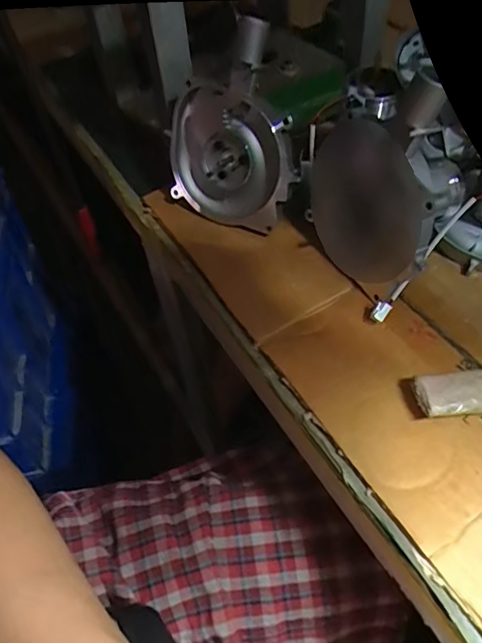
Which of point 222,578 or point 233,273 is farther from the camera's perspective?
point 233,273

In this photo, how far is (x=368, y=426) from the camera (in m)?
0.34

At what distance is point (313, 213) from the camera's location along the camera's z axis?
1.483 feet

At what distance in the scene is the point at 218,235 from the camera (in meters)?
0.49

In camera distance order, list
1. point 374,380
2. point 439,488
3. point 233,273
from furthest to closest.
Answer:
point 233,273 > point 374,380 > point 439,488

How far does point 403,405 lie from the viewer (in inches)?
13.73

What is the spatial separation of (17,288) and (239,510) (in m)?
0.75

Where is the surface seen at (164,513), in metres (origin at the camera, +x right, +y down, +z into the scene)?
(-0.067, 0.168, 0.438)

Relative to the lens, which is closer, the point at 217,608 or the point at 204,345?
the point at 217,608

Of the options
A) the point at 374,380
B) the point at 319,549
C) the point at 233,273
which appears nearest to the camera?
the point at 374,380

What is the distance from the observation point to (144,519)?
0.44 meters

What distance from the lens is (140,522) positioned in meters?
0.43

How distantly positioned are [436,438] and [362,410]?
0.165ft

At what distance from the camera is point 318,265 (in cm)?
44.3

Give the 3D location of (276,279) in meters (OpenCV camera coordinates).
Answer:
(0.031, -0.037, 0.435)

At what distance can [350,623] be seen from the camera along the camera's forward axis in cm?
41.0

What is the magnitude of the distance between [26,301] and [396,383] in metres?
0.89

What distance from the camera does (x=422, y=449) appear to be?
32.7 centimetres

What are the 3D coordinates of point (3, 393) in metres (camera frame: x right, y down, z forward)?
(-0.353, 0.107, 0.746)

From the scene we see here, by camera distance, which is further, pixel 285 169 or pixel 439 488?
pixel 285 169

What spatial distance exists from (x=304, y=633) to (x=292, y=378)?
21.1 cm

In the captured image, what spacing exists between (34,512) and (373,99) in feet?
1.30
